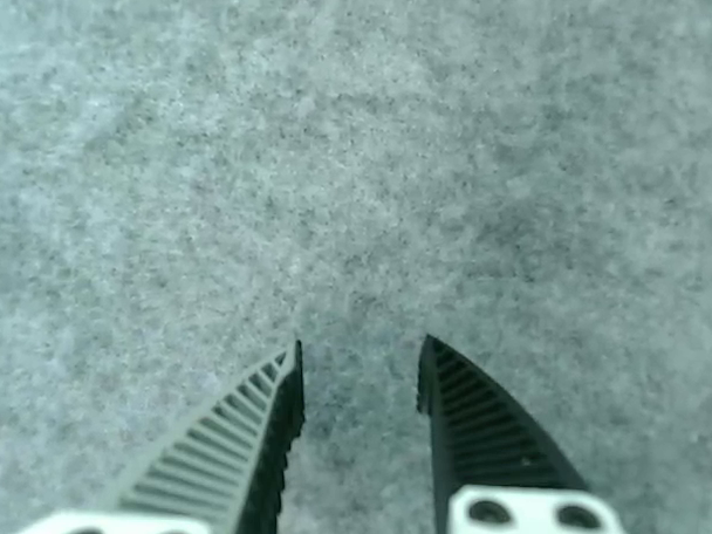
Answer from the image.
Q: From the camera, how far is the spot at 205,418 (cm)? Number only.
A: 10.0
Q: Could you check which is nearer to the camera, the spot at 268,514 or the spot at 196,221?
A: spot at 268,514
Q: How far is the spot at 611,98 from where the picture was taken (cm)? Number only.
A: 14.9
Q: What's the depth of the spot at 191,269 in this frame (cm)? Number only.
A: 14.8
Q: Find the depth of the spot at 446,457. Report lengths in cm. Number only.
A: 8.5
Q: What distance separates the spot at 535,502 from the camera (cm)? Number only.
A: 6.7
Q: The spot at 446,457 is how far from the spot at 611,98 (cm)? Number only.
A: 11.5
